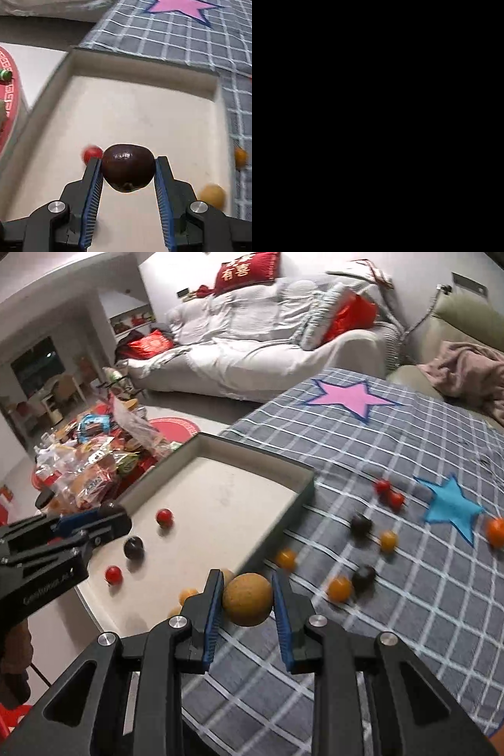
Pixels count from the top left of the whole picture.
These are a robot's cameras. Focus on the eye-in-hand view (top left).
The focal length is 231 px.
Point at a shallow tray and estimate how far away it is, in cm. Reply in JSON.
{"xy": [215, 88], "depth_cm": 28.8}
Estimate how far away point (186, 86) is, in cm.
29.9
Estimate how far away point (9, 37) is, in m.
1.242
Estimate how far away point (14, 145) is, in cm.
19.4
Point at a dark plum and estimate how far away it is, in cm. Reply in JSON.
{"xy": [127, 167], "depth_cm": 10.5}
